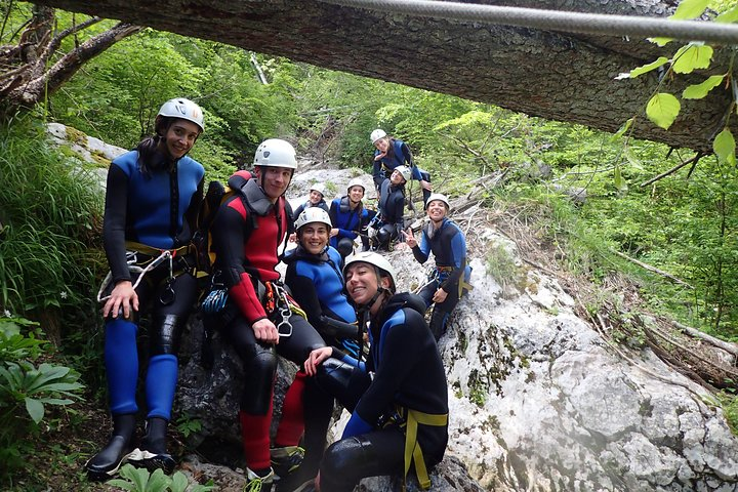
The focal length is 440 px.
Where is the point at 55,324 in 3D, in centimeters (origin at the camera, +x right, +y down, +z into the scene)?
(-259, 65, 364)

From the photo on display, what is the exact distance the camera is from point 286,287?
180 inches

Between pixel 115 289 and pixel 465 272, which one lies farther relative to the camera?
pixel 465 272

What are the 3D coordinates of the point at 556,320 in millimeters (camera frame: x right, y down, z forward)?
(2486, 988, 5836)

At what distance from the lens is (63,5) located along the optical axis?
5.70ft

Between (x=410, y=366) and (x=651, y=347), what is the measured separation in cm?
422

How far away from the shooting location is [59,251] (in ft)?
12.1

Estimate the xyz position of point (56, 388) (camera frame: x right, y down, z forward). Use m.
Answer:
(-1.60, 0.73, 2.25)

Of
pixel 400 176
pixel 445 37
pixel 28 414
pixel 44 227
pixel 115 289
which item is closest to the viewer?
pixel 445 37

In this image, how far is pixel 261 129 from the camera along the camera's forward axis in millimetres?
14711

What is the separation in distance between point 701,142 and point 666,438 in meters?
3.45

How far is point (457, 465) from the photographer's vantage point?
363 centimetres

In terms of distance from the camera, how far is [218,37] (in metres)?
1.95

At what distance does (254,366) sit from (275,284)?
0.81 m

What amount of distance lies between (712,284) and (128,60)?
10062mm

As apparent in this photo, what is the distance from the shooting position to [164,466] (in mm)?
2803

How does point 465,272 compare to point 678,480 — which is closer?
point 678,480

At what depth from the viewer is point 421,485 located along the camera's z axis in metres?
3.14

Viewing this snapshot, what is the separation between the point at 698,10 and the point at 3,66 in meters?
5.77

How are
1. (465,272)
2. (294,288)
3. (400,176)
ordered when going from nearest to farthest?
1. (294,288)
2. (465,272)
3. (400,176)

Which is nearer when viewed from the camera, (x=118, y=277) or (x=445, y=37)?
(x=445, y=37)

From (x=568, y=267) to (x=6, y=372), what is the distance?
6934 millimetres

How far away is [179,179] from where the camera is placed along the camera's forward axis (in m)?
3.75
